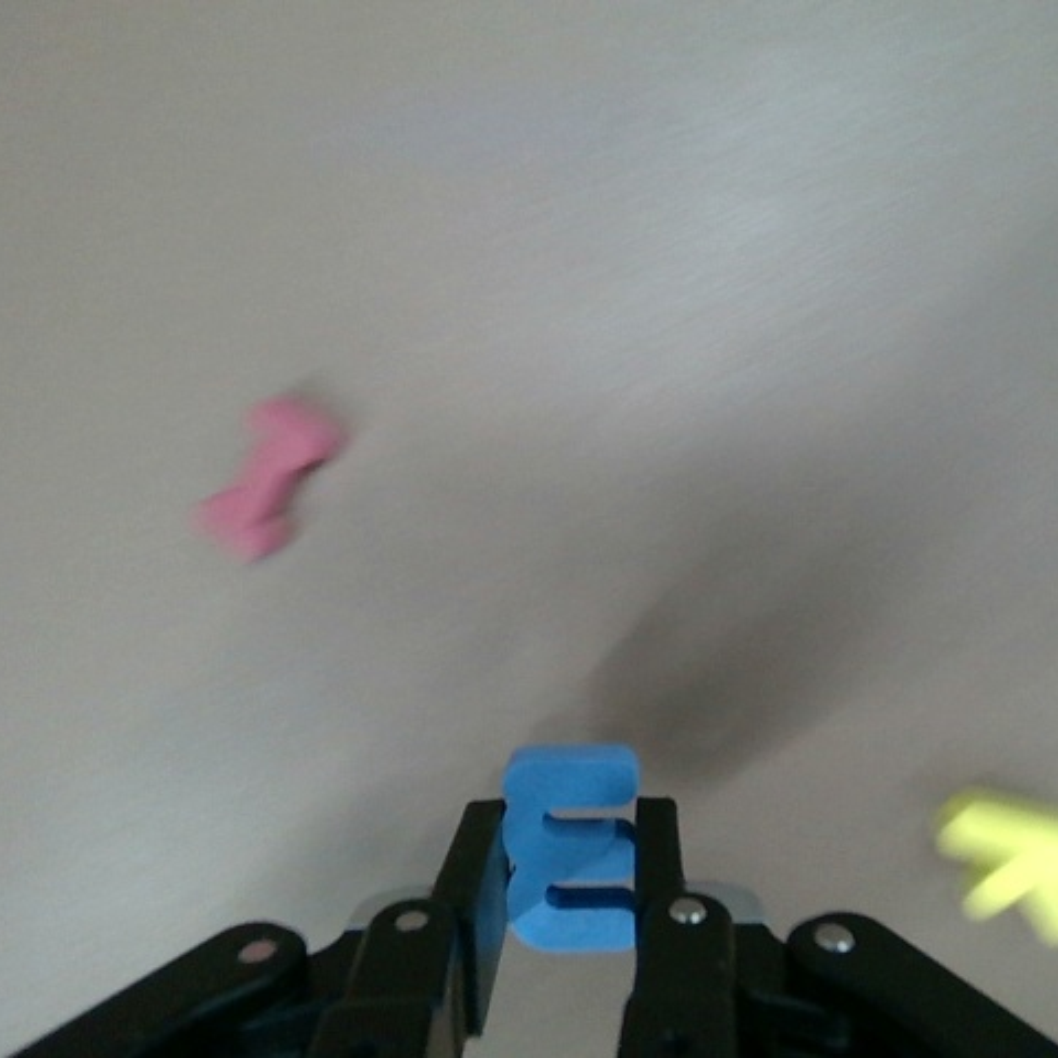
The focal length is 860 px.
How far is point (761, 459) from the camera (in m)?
0.170
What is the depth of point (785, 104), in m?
0.161
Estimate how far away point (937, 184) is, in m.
0.161
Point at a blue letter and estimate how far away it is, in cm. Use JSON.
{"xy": [567, 849], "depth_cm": 14.6}
